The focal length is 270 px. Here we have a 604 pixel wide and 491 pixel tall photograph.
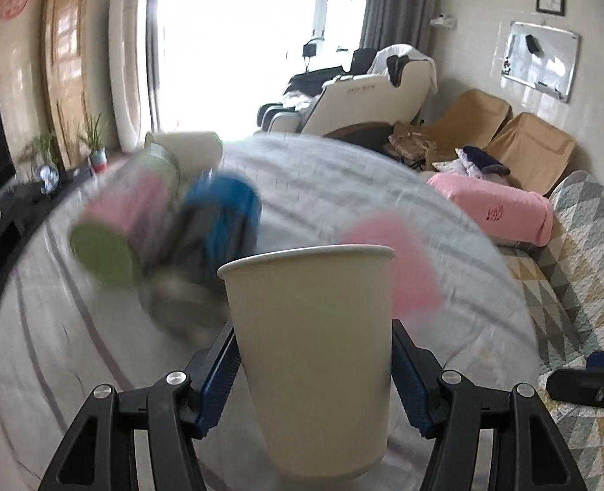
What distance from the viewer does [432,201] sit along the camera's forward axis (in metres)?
0.309

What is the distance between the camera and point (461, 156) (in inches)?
44.67

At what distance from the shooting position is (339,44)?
7.027 ft

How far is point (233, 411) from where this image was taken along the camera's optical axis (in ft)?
0.401

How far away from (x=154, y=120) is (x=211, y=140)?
8.657 ft

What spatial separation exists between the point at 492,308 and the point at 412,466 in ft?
0.490

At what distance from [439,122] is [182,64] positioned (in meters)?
2.509

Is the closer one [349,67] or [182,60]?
[349,67]

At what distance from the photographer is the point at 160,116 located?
2230 millimetres

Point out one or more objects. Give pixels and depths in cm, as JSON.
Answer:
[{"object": "round cloth-covered table", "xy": [326, 193], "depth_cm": 29.6}, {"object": "cream paper cup", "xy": [312, 342], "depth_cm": 7.7}]

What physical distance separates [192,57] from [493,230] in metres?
2.938

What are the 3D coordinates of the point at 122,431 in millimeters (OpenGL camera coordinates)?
(-53, -53, -51)

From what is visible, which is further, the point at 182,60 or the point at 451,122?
the point at 182,60

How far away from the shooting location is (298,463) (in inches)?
3.06

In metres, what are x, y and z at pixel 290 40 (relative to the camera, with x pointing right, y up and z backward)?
(-0.137, 2.037, -2.119)

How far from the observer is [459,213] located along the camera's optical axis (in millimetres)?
297

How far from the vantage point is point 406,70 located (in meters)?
1.456

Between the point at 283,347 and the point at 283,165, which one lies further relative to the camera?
the point at 283,165
